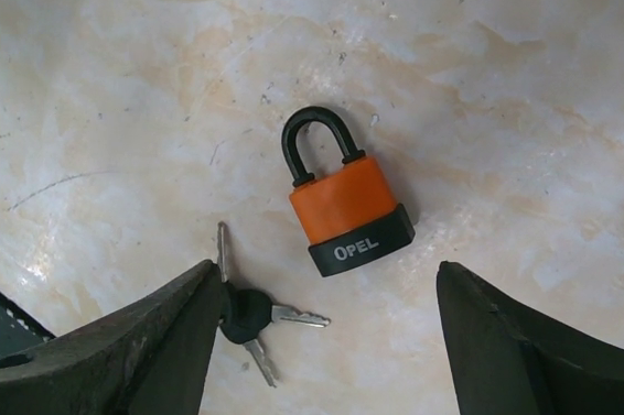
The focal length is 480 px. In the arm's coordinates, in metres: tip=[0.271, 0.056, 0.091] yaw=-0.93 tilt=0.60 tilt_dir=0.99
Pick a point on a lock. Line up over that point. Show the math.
Lock: pixel (353, 217)
Spot straight below the gripper: (367, 211)
Offset right in the image ≈ -0.006 m
Offset up in the image ≈ -0.003 m
Image right, in the arm's axes = (cos(yaw), sin(yaw)) = (cos(-0.93), sin(-0.93)) = (0.598, -0.802)
Image up, in the arm's axes = (-sin(yaw), cos(yaw)) = (0.802, 0.598)
Move = offset right · image right + offset up · image up = -0.006 · (0.598, -0.802) + (-0.003) · (0.802, 0.598) = (-0.006, 0.003) m
Target = tip + move = (0.271, 0.056) + (-0.006, 0.003) = (0.265, 0.059) m
Length of the move = √((-0.006)² + 0.003²) = 0.007 m
Already lined up (within 0.02 m)? 0.007 < 0.02, so yes
